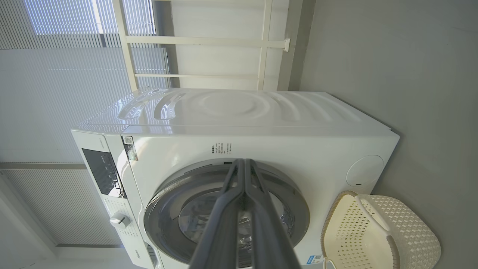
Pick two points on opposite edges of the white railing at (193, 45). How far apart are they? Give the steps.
True size: about 100.0 cm
Edge pixels: (121, 45), (288, 45)
Size in the image = 288 - 121 = 167 px
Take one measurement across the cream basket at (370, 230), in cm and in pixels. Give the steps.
True size: about 27.6 cm
Edge pixels: (322, 230), (430, 230)
Size in the image = 430 - 322 = 108 px
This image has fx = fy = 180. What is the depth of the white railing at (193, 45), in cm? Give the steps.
Distance from the camera = focal length * true size / size in the image = 180 * 100.0 / 167 = 107.8 cm
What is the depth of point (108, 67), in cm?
120.7
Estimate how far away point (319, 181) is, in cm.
49.6
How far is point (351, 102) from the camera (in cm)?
67.9
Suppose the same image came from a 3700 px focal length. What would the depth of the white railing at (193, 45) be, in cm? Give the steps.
Distance from the camera = focal length * true size / size in the image = 3700 * 100.0 / 167 = 2215.6 cm
